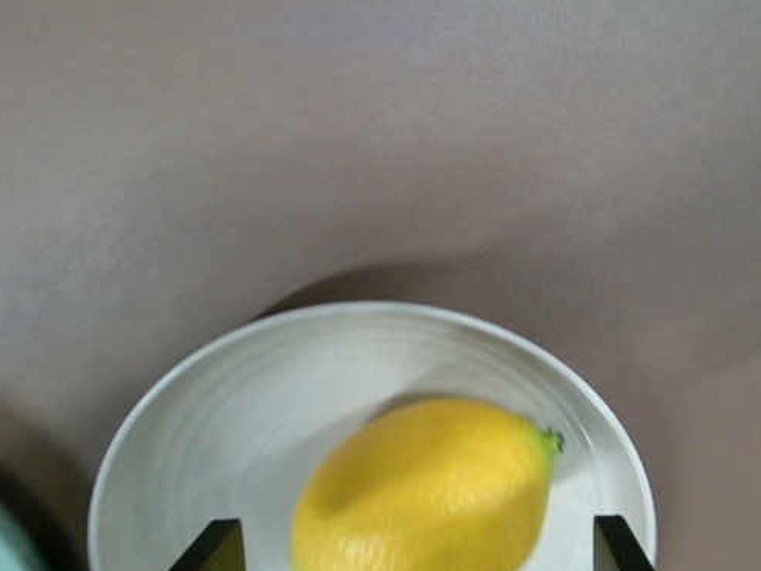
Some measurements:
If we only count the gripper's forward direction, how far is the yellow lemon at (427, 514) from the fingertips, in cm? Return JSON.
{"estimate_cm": 0.8}
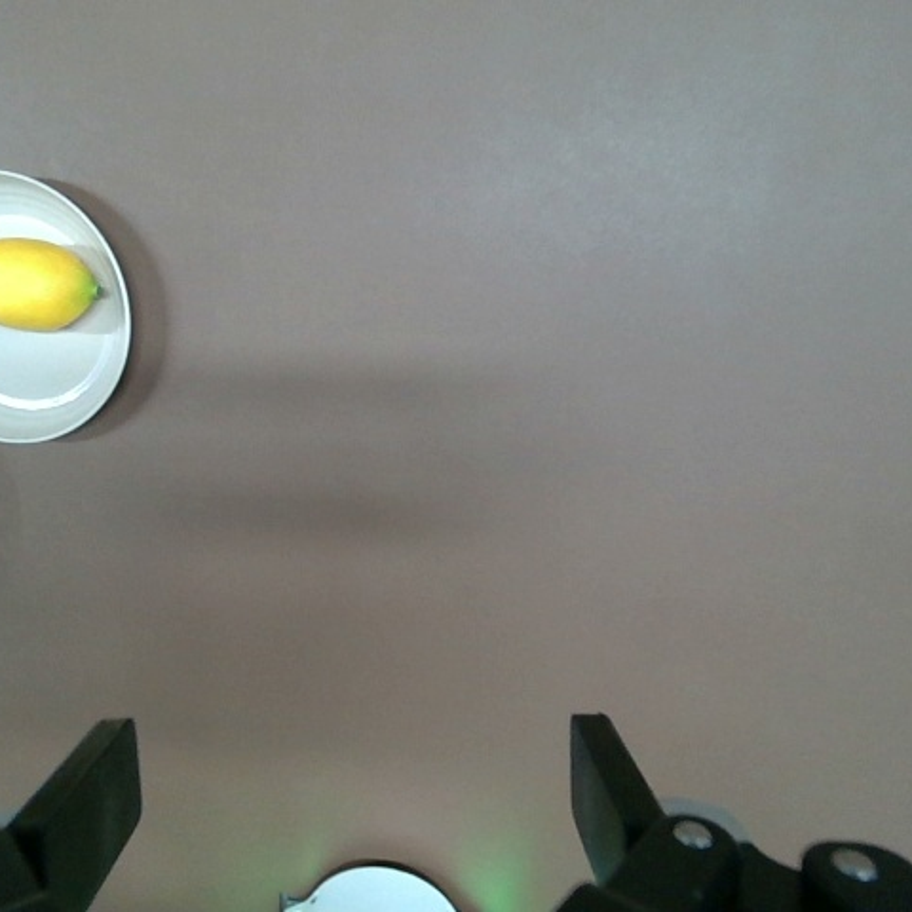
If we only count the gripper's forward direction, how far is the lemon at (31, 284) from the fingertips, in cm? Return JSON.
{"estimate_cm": 35.0}
